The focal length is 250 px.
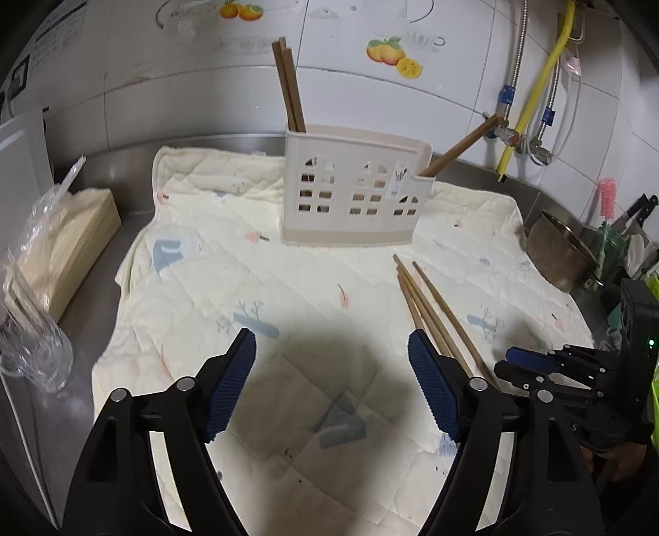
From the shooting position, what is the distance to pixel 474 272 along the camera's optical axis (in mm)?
340

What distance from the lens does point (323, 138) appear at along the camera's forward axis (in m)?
0.234

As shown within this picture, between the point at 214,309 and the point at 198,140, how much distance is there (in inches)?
9.93

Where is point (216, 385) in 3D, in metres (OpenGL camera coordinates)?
(-0.039, -0.040, -0.073)

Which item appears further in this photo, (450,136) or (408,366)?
(450,136)

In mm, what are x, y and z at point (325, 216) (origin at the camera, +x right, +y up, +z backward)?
(-7, 60, -303)

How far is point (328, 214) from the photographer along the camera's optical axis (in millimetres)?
302

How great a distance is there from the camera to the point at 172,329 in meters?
0.199

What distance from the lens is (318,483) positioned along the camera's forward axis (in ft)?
0.420

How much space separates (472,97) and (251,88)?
389mm

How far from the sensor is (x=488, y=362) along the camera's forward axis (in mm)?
221

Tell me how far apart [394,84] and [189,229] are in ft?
1.247

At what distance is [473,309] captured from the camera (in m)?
0.279

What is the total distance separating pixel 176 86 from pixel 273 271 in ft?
1.067

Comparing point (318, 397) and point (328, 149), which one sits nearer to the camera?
point (318, 397)

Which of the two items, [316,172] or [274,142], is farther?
[274,142]

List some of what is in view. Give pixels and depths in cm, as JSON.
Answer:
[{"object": "steel table", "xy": [136, 219], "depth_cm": 33.0}]

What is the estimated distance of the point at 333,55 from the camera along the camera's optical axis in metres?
0.278
